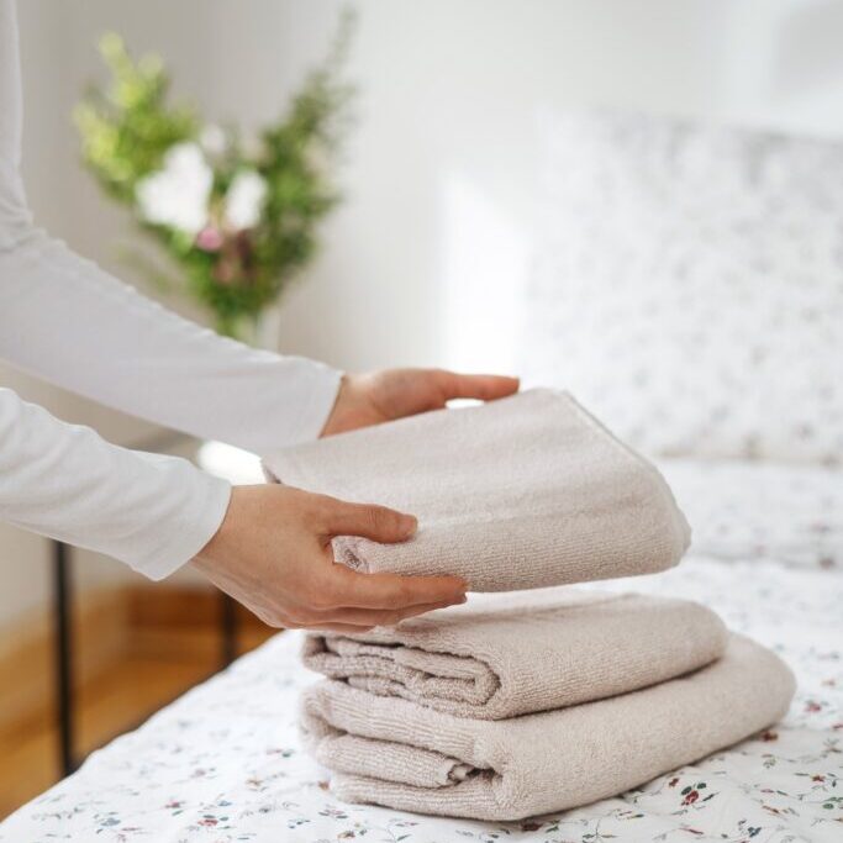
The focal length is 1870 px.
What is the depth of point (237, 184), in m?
2.646
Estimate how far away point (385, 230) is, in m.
3.019
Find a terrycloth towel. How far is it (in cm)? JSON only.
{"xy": [539, 743], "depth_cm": 123.7}
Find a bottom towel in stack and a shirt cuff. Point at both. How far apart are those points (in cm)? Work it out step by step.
Bottom towel in stack: pixel (572, 685), depth ≈ 128.2 cm
Shirt cuff: pixel (188, 528), depth ≈ 123.7 cm
Gap across the image ≈ 28.1 cm
Depth gap = 128.2 - 123.7 = 4.5 cm
Straight-line distance = √(gap across the image² + depth gap²) = √(28.1² + 4.5²) = 28.5 cm
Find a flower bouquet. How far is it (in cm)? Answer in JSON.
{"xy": [219, 180], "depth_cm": 269.4}
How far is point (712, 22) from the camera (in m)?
2.721
